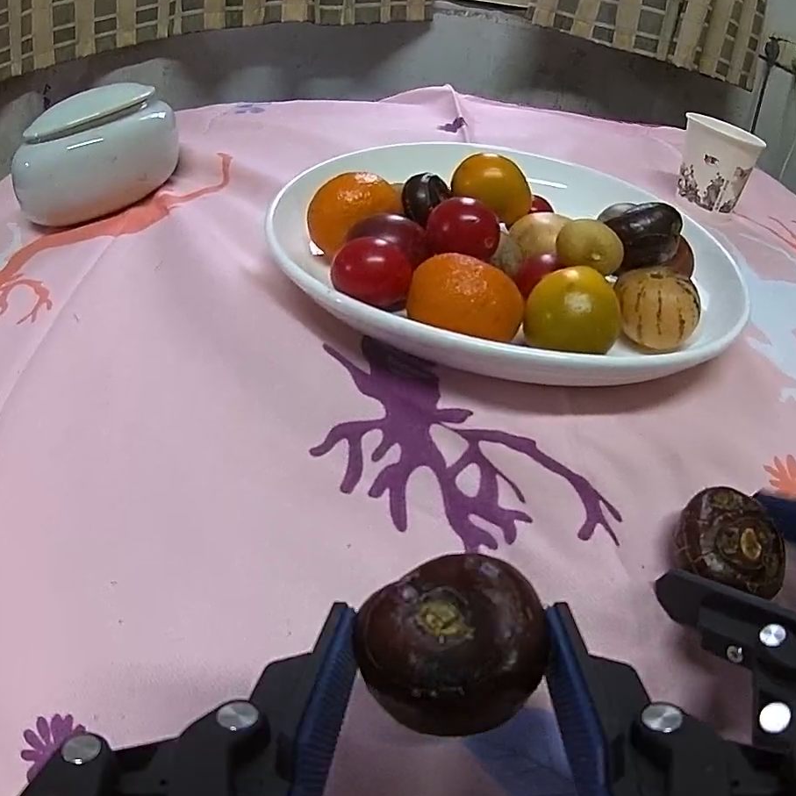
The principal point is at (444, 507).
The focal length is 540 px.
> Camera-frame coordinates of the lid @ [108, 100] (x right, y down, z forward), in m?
-0.241, -0.268, 0.255
